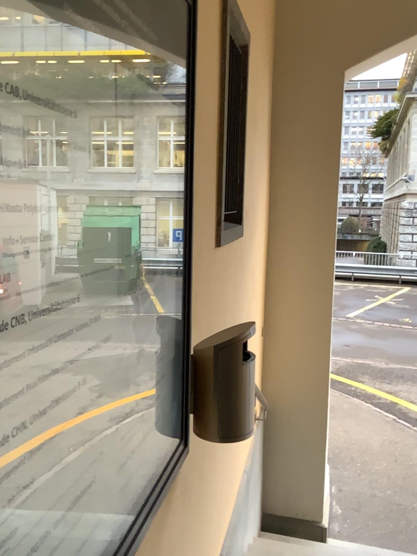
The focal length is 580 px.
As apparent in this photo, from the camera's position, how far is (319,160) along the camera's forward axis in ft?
12.9

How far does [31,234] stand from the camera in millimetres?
686

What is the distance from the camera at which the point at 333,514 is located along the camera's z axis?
15.5 feet

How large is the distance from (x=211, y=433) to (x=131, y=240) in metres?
0.81

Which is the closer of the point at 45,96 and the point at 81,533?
the point at 45,96

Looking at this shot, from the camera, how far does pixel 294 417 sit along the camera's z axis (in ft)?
13.6

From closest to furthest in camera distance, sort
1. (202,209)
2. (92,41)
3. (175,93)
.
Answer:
(92,41), (175,93), (202,209)

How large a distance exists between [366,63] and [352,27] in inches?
9.7

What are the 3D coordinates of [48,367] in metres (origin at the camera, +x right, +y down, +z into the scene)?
(-0.20, 0.11, 0.74)

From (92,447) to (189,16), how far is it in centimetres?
91

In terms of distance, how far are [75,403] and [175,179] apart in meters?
0.63

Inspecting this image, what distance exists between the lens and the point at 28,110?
666 millimetres

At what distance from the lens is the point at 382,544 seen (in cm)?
431

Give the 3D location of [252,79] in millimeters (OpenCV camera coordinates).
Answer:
(201, -901, 2636)

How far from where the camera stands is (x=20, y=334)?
0.67 metres

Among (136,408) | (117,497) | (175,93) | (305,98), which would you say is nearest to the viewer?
(117,497)

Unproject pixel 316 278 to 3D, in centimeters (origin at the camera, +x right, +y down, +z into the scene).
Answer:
(74, 1, 403)

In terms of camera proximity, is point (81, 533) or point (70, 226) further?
point (81, 533)

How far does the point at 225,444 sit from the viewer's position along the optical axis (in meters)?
2.38

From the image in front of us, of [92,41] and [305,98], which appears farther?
[305,98]

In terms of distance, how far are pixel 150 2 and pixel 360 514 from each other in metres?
4.54

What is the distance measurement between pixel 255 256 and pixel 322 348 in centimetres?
133

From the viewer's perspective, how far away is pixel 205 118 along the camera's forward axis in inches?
72.0
